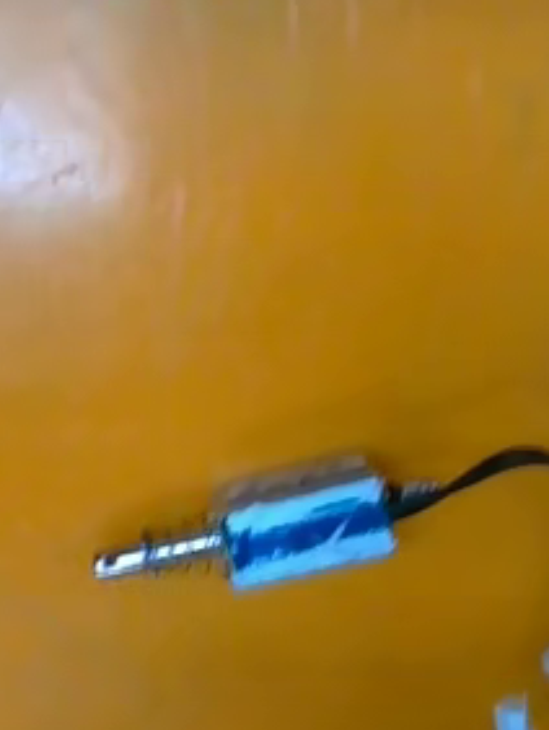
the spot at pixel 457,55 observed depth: 6.9 inches.
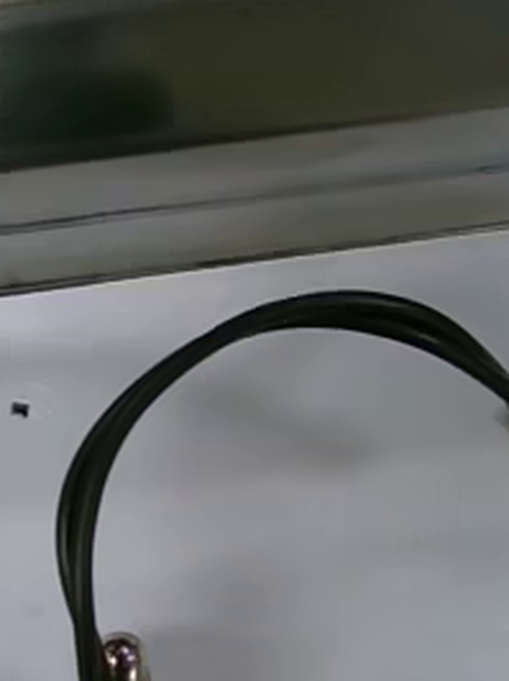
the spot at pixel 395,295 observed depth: 4.4 inches.
